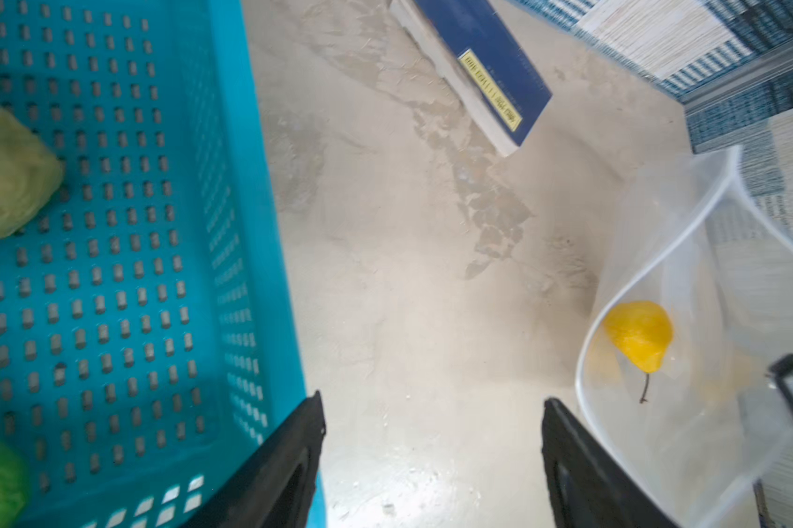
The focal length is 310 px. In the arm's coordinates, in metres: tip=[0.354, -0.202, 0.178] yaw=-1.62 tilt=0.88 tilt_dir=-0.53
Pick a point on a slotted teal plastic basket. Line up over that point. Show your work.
Slotted teal plastic basket: at (151, 374)
Going straight down, the gripper lands at: (321, 373)
Offset right in the picture: about -0.094 m
Offset up in the picture: about 0.004 m
Picture right, in the arm's axes = (cos(yaw), sin(yaw)) = (cos(-1.62), sin(-1.62)) = (-0.049, -0.999)
Picture up, in the arm's axes = (-sin(yaw), cos(yaw)) = (0.999, -0.049)
Move = offset right * picture right + offset up * picture up = -0.094 * (-0.049, -0.999) + 0.004 * (0.999, -0.049) = (0.009, 0.094) m
New position = tip + move = (0.354, -0.202) + (0.009, 0.094) = (0.363, -0.108) m
Distance to move = sqrt(0.009^2 + 0.094^2) = 0.094 m
Lined up before moving (within 0.02 m)? 0.094 >= 0.02, so no
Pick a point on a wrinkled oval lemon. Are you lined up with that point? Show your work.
Wrinkled oval lemon: at (639, 333)
Going straight down, the gripper lands at: (321, 373)
Offset right in the picture: about 0.288 m
Offset up in the picture: about 0.023 m
Picture right, in the arm's axes = (cos(yaw), sin(yaw)) = (cos(-1.62), sin(-1.62)) = (-0.049, -0.999)
Picture up, in the arm's axes = (-sin(yaw), cos(yaw)) = (0.999, -0.049)
Move = offset right * picture right + offset up * picture up = 0.288 * (-0.049, -0.999) + 0.023 * (0.999, -0.049) = (0.009, -0.289) m
New position = tip + move = (0.354, -0.202) + (0.009, -0.289) = (0.363, -0.491) m
Distance to move = sqrt(0.009^2 + (-0.289)^2) = 0.289 m
Lined up (within 0.02 m)? 0.289 >= 0.02, so no
